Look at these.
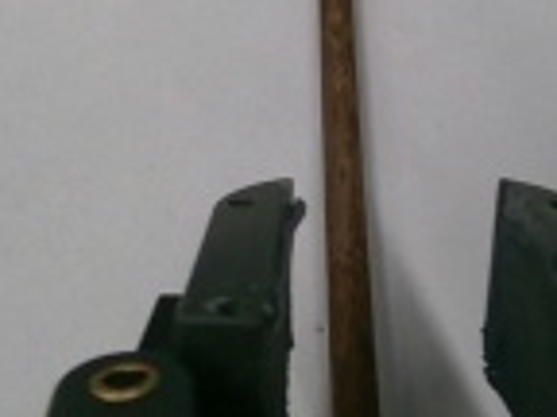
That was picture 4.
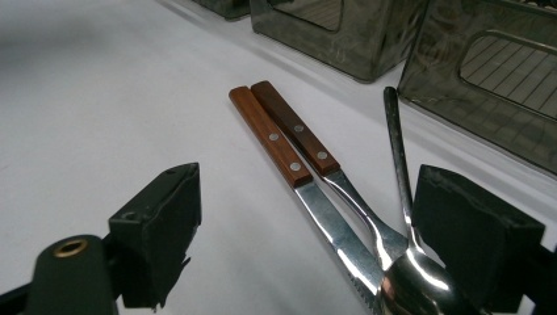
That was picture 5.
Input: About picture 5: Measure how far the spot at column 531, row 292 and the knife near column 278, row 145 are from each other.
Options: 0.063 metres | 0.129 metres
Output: 0.129 metres
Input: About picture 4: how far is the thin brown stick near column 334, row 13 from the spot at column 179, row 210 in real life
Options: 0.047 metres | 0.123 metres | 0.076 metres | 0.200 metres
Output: 0.047 metres
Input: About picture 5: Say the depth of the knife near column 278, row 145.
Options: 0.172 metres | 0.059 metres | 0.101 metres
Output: 0.172 metres
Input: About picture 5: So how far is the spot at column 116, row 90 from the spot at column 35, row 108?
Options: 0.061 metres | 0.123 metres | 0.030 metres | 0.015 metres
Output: 0.061 metres
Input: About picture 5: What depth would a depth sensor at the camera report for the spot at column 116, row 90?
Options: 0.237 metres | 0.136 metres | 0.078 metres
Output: 0.237 metres
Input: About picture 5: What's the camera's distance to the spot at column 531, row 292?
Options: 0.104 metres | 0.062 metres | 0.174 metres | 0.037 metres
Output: 0.062 metres
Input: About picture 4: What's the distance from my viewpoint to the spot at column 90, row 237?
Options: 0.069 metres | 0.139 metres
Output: 0.139 metres
